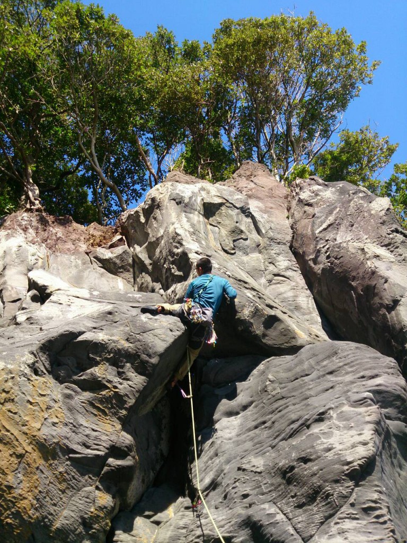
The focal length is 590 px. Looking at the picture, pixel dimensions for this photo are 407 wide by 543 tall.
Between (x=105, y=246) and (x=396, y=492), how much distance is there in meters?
9.67

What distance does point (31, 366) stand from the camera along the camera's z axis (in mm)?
8547

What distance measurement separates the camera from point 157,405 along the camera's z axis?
10836 millimetres

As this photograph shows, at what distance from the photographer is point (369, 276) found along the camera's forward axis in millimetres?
11594

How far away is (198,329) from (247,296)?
1418mm

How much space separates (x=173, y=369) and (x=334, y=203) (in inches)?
236

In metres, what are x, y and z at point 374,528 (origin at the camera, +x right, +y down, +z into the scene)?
(2.03, 3.05, 6.99)

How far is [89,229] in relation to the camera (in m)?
16.2

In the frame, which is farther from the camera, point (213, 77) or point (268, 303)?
point (213, 77)

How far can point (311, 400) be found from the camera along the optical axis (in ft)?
29.8

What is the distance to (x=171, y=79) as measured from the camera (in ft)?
74.2

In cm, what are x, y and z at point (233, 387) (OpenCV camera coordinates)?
(55, 208, 1057)

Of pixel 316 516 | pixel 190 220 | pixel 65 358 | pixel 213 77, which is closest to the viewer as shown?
pixel 316 516

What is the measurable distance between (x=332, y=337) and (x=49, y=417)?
6.41m

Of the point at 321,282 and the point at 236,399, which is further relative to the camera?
the point at 321,282

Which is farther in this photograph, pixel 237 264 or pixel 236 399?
pixel 237 264

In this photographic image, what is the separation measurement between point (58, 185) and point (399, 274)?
49.1ft

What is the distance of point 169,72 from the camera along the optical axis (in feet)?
75.1

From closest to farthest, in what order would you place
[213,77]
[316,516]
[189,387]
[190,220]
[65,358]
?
[316,516]
[65,358]
[189,387]
[190,220]
[213,77]

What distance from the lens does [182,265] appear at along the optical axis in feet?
38.6

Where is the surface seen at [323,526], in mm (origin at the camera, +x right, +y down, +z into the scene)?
(1496, 3181, 7352)

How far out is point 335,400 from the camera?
8727 millimetres

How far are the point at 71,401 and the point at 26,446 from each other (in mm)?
1026
